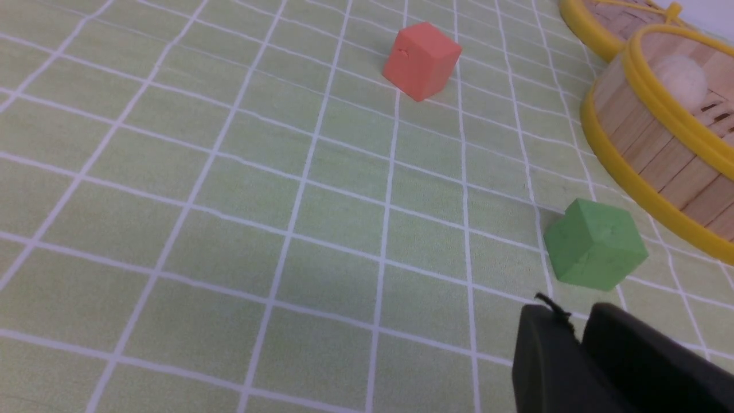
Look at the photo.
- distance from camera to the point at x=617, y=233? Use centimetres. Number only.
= 27.9
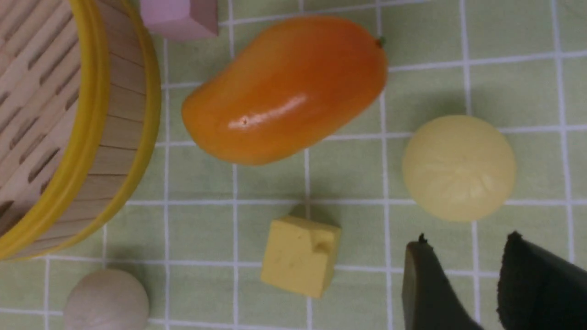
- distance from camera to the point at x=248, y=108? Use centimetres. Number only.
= 23.2
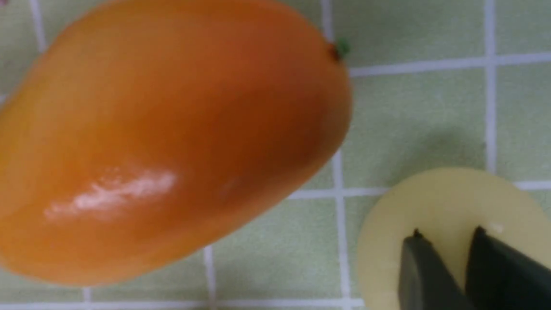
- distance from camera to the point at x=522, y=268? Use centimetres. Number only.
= 10.2
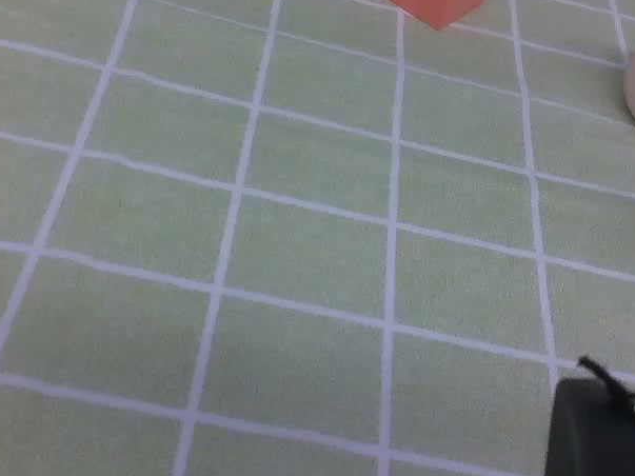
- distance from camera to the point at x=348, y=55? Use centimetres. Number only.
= 34.0
